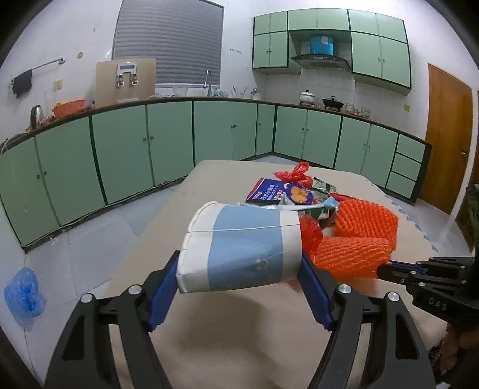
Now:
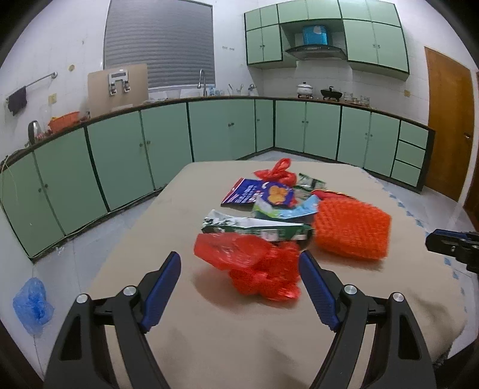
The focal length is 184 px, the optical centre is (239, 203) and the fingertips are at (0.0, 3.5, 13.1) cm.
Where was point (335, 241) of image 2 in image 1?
[356, 235]
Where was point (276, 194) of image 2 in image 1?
[298, 194]
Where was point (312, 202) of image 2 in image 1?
[330, 203]
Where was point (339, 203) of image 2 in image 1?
[358, 203]
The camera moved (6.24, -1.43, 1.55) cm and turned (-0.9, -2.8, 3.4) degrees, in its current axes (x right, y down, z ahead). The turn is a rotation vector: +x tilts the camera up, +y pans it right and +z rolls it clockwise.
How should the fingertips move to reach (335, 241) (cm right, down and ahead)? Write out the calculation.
Match in image 1: (356, 235)
Lens distortion: too large to triangulate
Depth by eye ≈ 19.9 cm
Right of the camera ≈ 11.7 cm
Down from the camera ≈ 4.5 cm
Offset = (right, down, depth) - fingertips = (11.7, 4.5, 19.9) - (0.0, 3.5, 13.1) = (11.7, 1.0, 6.8) cm
Would the fingertips close on that exact spot? no
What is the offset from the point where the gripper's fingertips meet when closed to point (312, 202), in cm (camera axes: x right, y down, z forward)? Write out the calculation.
Match in image 1: (330, 203)
Lens distortion: too large to triangulate
Depth by eye ≈ 28.4 cm
Right of the camera ≈ 11.9 cm
Down from the camera ≈ -0.2 cm
Offset = (right, down, depth) - fingertips = (11.9, -0.2, 28.4) - (0.0, 3.5, 13.1) = (11.9, -3.7, 15.3) cm
Would the fingertips close on that exact spot? no
